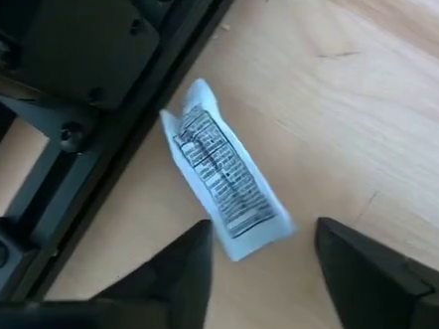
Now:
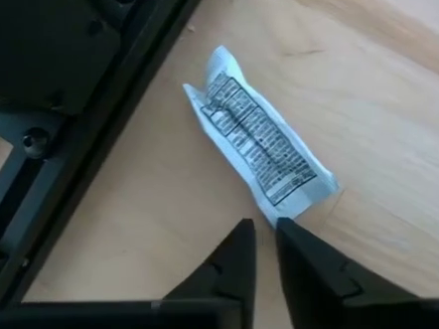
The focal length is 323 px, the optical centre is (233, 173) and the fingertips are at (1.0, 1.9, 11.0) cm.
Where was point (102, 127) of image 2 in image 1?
[134, 123]
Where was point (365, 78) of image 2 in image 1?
[402, 82]
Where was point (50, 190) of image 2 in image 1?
[83, 184]
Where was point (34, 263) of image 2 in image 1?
[62, 255]
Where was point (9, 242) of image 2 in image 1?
[41, 233]
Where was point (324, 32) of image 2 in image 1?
[360, 34]
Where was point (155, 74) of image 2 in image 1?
[187, 72]
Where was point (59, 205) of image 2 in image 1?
[89, 198]
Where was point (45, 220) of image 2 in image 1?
[76, 213]
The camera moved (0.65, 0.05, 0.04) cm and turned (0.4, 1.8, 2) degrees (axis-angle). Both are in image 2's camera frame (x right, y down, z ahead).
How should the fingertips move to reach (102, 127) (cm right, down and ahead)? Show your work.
Same point in image 1: (134, 123)
Lens distortion: small
Corrected for the turn = (134, 123) rotated by (-0.4, -1.8, -2) degrees = (121, 128)
Disparity in x = 121 - 102 = 19 px
Pixels from centre = 121 - 233 = -112 px
Depth = (focal length * move right - pixels from centre * move ahead) / disparity = (323 * 0.65 - (-112) * 0.04) / 19 = (209.95 - (-4.48)) / 19 = 214.43 / 19 = 11.3 cm
Right of the camera = (x - centre x) * depth / focal length = (102 - 233) * 11.3 / 323 = -4.6 cm
Down from the camera = (y - centre y) * depth / focal length = (127 - 173) * 11.3 / 323 = -1.6 cm
Offset = (right, down, depth) - fingertips = (-4.6, -1.6, 11.3) - (1.0, 1.9, 11.0) = (-5.6, -3.5, 0.3) cm
Between the fingers? no
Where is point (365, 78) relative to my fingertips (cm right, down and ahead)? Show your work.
Same point in image 1: (402, 82)
Lens distortion: small
Corrected for the turn = (402, 82) rotated by (-0.4, -1.8, -2) degrees = (386, 80)
Disparity in x = 386 - 365 = 21 px
Pixels from centre = 386 - 233 = 153 px
Depth = (focal length * move right - pixels from centre * move ahead) / disparity = (323 * 0.65 - 153 * 0.04) / 21 = (209.95 - 6.12) / 21 = 203.83 / 21 = 9.7 cm
Right of the camera = (x - centre x) * depth / focal length = (365 - 233) * 9.7 / 323 = 4.0 cm
Down from the camera = (y - centre y) * depth / focal length = (78 - 173) * 9.7 / 323 = -2.9 cm
Offset = (right, down, depth) - fingertips = (4.0, -2.9, 9.7) - (1.0, 1.9, 11.0) = (3.0, -4.8, -1.3) cm
Between the fingers? no
